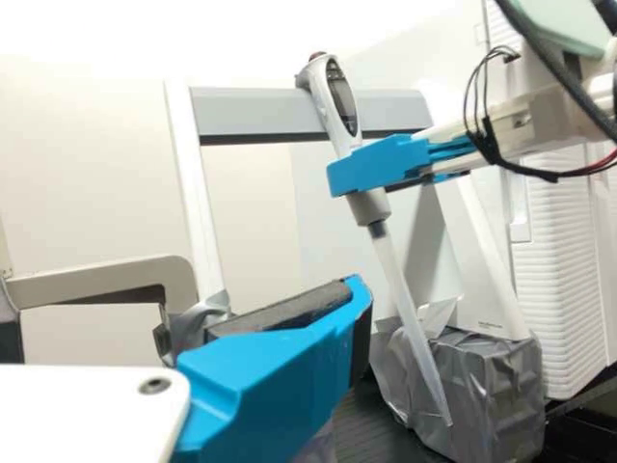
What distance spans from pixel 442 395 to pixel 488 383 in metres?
0.04

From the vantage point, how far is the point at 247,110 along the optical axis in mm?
381

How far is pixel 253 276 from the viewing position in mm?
1063

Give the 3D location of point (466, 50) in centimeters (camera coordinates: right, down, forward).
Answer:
(16.5, -19.0, 44.6)

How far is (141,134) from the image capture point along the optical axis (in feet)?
3.35

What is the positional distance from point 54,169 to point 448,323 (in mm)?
902

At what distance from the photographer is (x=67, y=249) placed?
95.0cm

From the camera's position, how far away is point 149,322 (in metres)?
1.02

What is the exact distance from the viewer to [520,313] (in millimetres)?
399

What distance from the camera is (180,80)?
0.37 m

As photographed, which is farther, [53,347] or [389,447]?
[53,347]

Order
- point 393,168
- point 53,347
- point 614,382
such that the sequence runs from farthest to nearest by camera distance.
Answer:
point 53,347
point 614,382
point 393,168

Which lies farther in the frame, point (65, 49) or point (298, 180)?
point (65, 49)

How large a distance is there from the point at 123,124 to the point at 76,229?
10.49 inches

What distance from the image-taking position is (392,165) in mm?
310

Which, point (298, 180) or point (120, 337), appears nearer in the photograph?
point (298, 180)

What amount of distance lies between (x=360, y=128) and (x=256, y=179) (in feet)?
2.35

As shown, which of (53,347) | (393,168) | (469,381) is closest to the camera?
(393,168)

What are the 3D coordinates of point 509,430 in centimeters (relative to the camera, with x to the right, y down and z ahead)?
(18.5, 18.3, 39.1)

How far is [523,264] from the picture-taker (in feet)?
1.44

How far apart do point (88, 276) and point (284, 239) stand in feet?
2.73

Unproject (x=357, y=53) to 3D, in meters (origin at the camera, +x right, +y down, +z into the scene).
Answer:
(0.065, -0.239, 0.568)

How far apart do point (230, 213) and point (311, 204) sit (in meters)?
0.45
